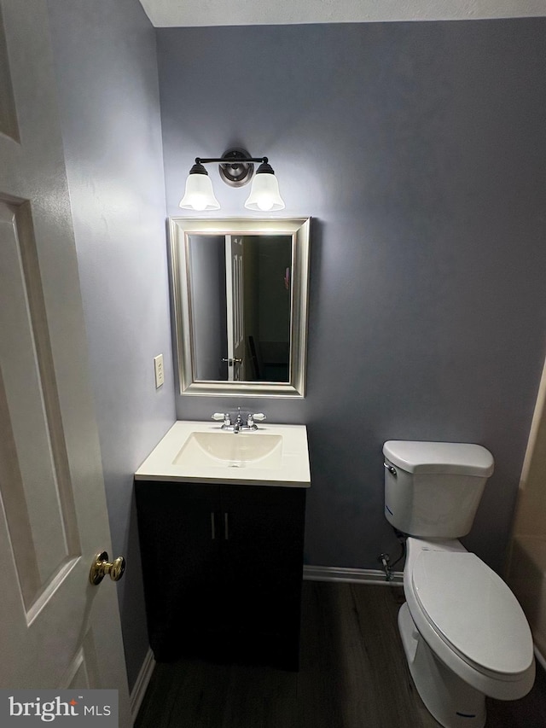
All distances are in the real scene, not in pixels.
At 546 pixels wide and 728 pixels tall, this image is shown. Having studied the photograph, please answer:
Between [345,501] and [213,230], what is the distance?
54.6 inches

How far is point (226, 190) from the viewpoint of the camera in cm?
149

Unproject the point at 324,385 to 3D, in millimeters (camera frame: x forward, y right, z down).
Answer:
(1647, 233, 96)

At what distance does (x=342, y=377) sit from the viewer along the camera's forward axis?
163cm

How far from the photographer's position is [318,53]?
1.35 m

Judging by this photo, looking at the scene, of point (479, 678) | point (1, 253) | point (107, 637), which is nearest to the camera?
point (1, 253)

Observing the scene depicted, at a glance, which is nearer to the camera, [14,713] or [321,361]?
[14,713]

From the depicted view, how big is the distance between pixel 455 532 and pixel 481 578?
0.24 m

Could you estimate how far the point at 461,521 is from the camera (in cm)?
155

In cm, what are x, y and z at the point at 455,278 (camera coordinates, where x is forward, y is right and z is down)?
(149, 75, -35)

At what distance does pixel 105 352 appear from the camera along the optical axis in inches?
41.4

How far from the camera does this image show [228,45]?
1363 millimetres

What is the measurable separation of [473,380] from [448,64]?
121cm

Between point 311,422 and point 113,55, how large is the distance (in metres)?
1.48

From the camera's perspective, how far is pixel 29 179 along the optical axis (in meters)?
0.54

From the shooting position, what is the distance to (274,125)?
1418 millimetres

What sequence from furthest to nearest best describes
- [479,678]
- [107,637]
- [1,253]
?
1. [479,678]
2. [107,637]
3. [1,253]

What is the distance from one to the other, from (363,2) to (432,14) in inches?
10.1

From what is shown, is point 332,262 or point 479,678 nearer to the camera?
point 479,678

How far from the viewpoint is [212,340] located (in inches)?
65.0

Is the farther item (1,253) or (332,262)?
(332,262)

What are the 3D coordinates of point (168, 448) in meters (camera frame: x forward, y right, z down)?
(1.47, -0.42, 0.34)

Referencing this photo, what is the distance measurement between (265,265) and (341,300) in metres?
0.36
